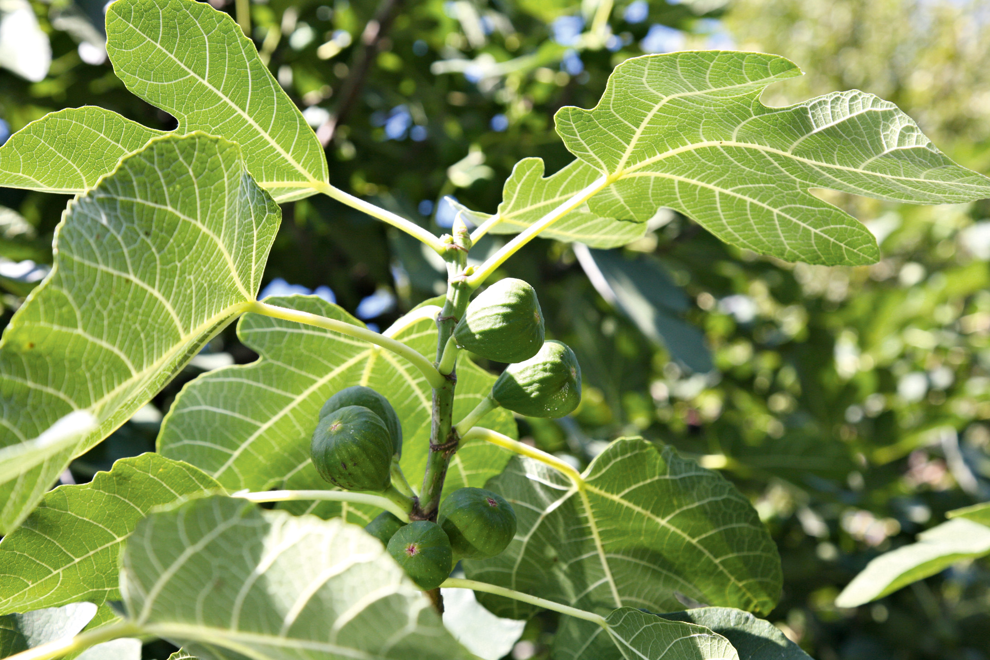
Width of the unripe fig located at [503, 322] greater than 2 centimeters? yes
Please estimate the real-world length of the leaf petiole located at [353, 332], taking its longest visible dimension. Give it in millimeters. 79
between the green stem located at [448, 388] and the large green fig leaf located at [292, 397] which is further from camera large green fig leaf
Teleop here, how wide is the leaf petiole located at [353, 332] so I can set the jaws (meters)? 0.004
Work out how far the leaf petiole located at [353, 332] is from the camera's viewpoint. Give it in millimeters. 384
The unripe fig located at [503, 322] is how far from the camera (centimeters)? 35.6
